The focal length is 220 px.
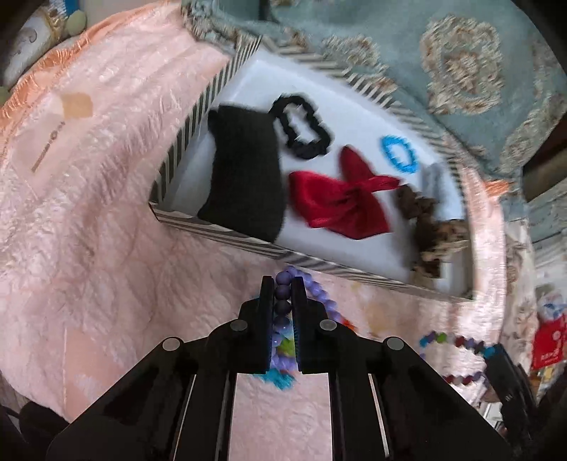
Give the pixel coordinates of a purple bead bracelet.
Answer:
[283,294]

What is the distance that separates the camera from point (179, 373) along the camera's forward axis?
5.7cm

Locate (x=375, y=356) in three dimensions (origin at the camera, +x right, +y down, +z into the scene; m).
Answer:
(0.034, 0.044, 0.064)

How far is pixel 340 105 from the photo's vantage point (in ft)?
0.73

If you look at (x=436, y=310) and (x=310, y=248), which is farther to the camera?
(x=436, y=310)

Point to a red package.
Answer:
[547, 342]

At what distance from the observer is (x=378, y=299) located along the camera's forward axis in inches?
6.67

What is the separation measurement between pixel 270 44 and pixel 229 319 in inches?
10.77

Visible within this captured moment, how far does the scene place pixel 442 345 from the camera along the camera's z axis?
180 millimetres

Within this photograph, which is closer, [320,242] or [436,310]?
[320,242]

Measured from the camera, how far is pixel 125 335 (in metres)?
0.10

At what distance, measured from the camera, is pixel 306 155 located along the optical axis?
0.18 m

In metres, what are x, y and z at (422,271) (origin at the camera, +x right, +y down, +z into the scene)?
(0.130, 0.036, 0.168)

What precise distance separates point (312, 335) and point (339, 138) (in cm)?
19.1

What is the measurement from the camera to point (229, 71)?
14.9 centimetres

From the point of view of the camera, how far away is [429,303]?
7.50 inches

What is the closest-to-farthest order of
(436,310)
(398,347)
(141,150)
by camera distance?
(398,347)
(141,150)
(436,310)

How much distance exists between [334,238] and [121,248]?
0.15 m

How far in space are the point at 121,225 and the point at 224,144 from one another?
8.7 cm
